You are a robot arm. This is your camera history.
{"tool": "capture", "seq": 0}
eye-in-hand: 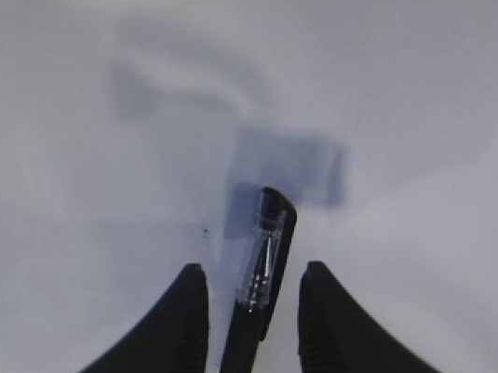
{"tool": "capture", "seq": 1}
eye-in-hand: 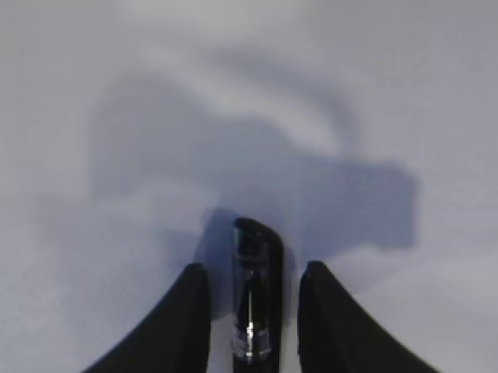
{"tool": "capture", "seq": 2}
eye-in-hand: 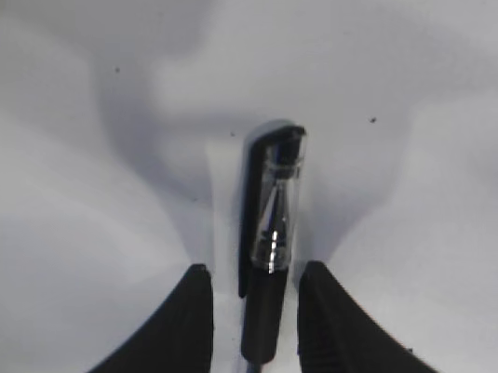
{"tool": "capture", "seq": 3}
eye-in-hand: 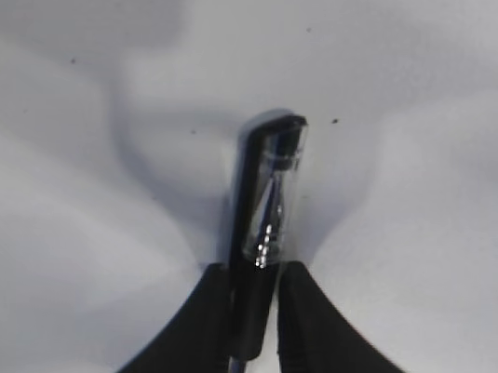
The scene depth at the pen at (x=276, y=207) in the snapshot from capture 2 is 112 millimeters.
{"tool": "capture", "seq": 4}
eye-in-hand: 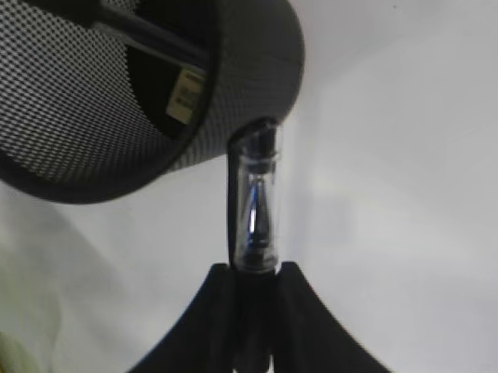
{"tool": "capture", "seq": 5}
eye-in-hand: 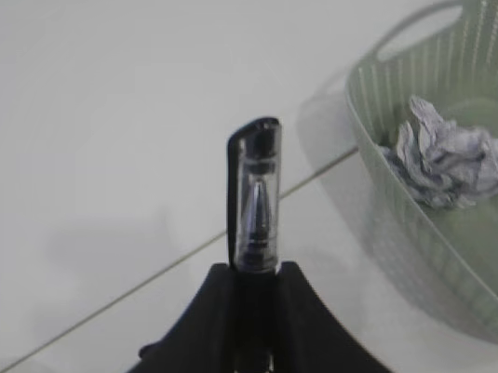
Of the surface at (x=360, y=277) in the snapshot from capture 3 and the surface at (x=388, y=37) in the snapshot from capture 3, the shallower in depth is the surface at (x=388, y=37) in the snapshot from capture 3.
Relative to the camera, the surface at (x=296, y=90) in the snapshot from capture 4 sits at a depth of 188 millimeters.
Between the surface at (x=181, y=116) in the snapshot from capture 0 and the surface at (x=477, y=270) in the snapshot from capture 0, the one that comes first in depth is the surface at (x=181, y=116) in the snapshot from capture 0.
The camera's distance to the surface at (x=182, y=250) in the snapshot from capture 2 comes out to 132 millimeters.
